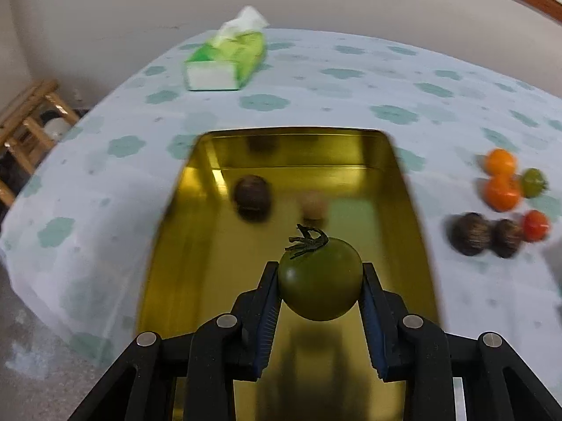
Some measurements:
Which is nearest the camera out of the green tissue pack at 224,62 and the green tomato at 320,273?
the green tomato
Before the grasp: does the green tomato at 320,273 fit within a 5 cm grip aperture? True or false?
true
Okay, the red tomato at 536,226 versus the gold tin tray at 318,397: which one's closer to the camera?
the gold tin tray
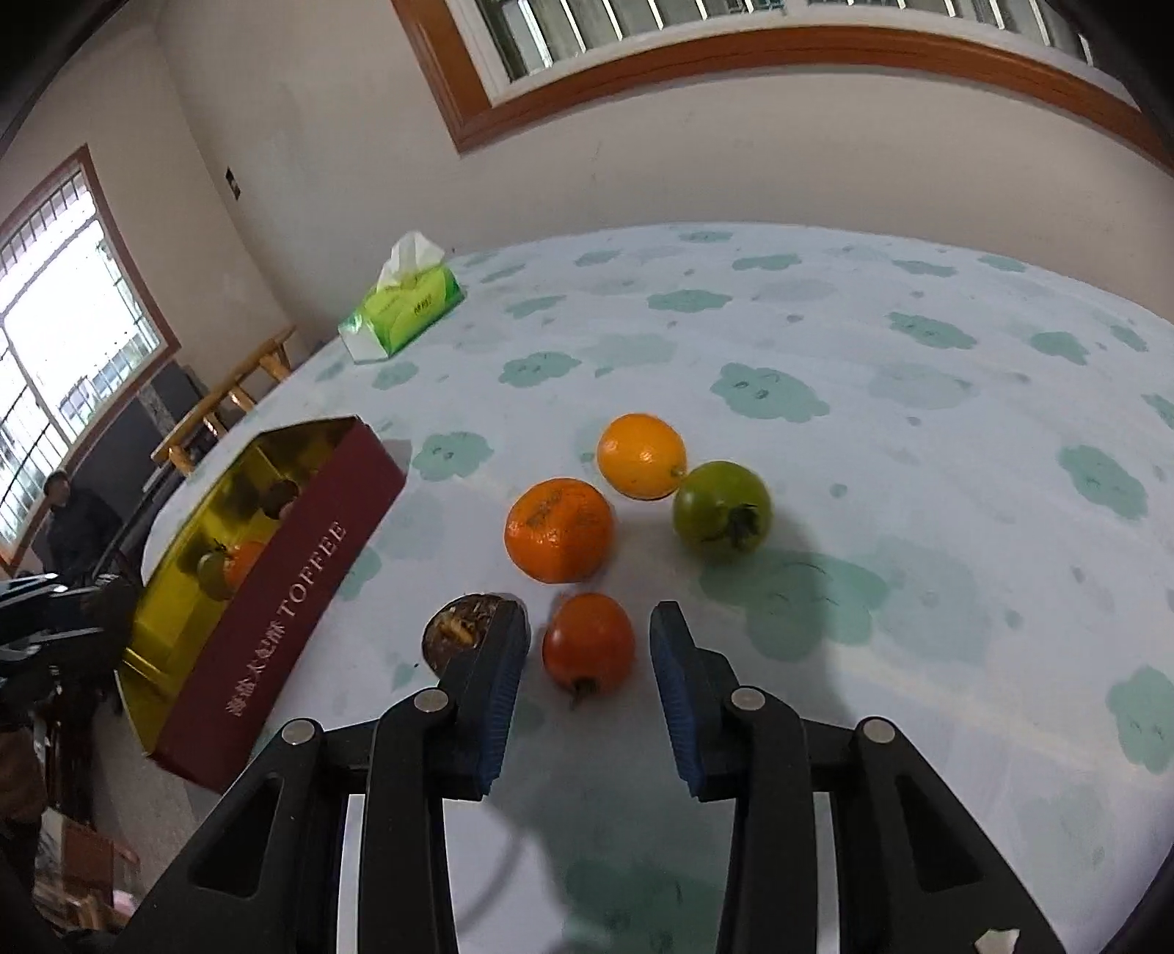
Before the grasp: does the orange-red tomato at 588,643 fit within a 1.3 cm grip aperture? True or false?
false
